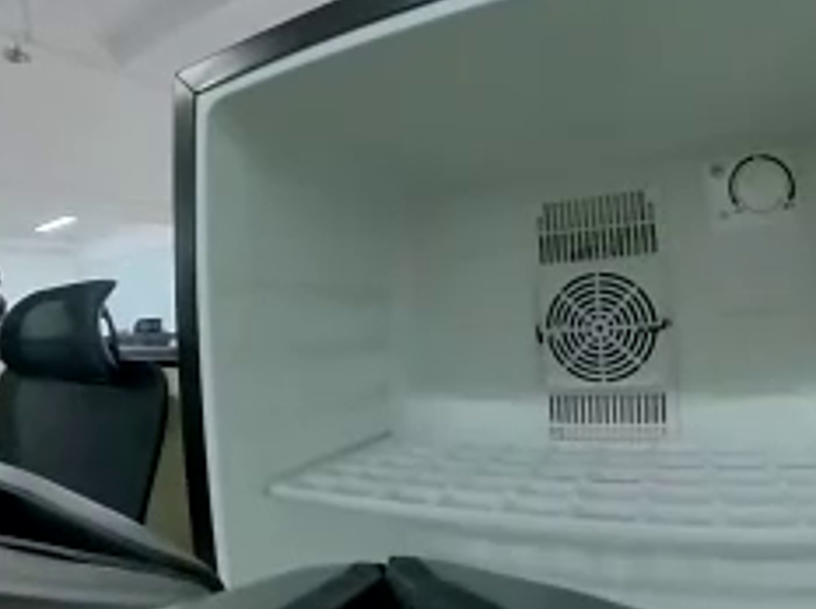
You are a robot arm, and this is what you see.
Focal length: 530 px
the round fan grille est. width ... 83 millimetres
